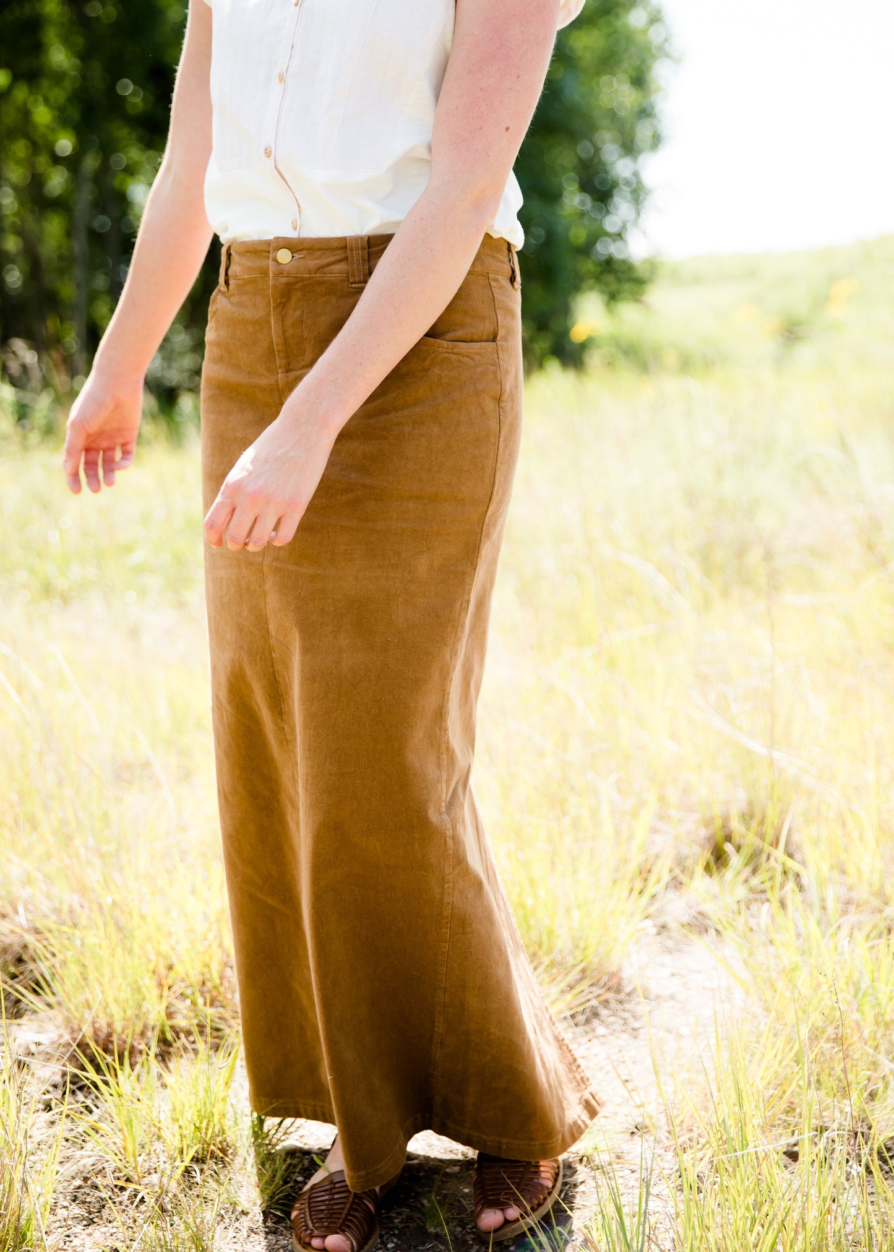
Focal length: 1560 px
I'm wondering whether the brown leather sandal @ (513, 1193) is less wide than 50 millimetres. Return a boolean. false
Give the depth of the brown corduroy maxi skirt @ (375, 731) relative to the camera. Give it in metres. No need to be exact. Approximately 1.51 metres.
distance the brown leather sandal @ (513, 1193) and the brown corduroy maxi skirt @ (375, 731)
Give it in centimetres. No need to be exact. Just about 55 centimetres.
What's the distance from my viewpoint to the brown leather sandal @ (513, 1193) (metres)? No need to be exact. Close to 1.66 metres.
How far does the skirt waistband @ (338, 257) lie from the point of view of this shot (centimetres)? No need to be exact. I'd say 147 centimetres.
